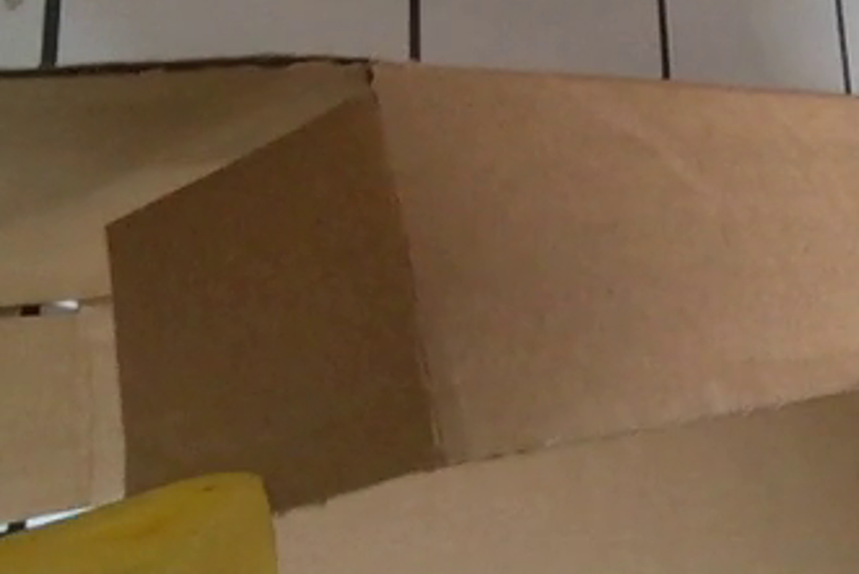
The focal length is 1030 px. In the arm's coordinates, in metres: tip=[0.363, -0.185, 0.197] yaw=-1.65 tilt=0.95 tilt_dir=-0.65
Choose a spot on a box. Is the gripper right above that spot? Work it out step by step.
Box: at (336, 276)
Spot straight below the gripper: (95, 482)
Error right in the image ≈ -0.009 m, ignoring height (the point only appears right of the landing spot because of the viewpoint)
Error up in the image ≈ 0.026 m
Image right, in the arm's axes = (cos(yaw), sin(yaw)) = (cos(-1.65), sin(-1.65)) = (-0.079, -0.997)
Image up, in the arm's axes = (-sin(yaw), cos(yaw)) = (0.997, -0.079)
Move = error right × image right + error up × image up = -0.009 × (-0.079, -0.997) + 0.026 × (0.997, -0.079) = (0.027, 0.007) m
New position = tip + move = (0.363, -0.185) + (0.027, 0.007) = (0.390, -0.178) m
Length of the move = √(0.027² + 0.007²) = 0.028 m
Lined up (within 0.02 m)? 0.028 ≥ 0.02, so no
